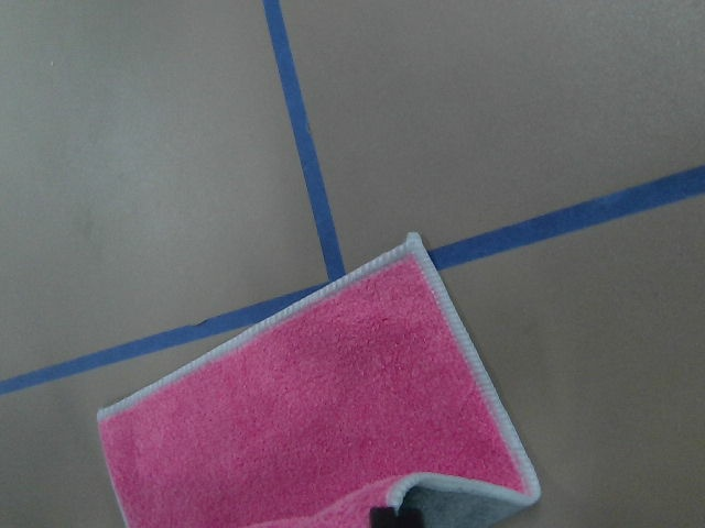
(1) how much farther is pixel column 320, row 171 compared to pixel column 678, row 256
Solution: 72 mm
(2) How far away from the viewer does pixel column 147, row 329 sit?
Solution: 319 mm
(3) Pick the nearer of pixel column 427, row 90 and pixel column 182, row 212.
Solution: pixel column 427, row 90
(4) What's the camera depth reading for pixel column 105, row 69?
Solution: 347 mm
